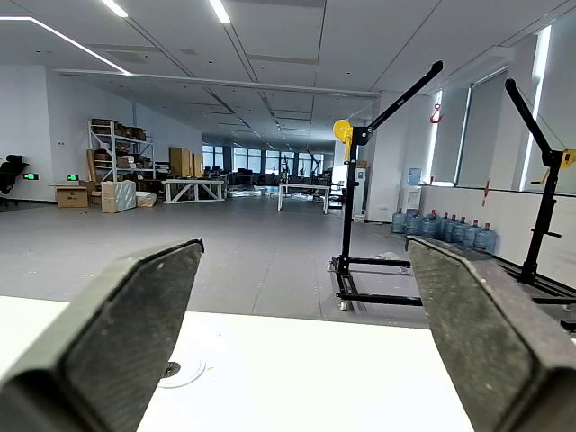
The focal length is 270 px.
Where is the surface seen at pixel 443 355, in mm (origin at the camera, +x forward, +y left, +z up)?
(77, -42, -35)

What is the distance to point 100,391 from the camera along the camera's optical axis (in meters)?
0.052

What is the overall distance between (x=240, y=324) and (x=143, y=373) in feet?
1.209

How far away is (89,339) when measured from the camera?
50 millimetres

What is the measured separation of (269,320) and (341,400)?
16.9cm

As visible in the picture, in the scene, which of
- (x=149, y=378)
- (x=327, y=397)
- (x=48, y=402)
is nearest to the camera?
(x=48, y=402)

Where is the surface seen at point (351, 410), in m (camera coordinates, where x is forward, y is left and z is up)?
(0.278, -0.058, -0.184)

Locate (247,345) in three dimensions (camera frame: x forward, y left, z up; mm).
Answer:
(369, 63, -157)

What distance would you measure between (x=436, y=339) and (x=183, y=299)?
0.077 m

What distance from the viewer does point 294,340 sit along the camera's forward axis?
0.384m

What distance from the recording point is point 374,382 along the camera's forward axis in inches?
12.52

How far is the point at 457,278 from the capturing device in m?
0.070

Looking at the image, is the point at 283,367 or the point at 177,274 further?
the point at 283,367

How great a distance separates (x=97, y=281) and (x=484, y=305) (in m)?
0.087

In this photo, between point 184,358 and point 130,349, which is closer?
point 130,349

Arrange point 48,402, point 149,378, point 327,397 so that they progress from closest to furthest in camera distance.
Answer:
point 48,402, point 149,378, point 327,397

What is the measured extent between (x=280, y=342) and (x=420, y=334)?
0.215m

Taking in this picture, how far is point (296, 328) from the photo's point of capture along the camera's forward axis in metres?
0.411

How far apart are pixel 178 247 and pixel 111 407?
0.041 m

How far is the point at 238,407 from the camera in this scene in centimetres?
27.5

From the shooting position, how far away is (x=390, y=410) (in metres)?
0.280

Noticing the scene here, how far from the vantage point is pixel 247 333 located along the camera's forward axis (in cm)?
39.5

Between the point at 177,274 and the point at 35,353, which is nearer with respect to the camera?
the point at 35,353
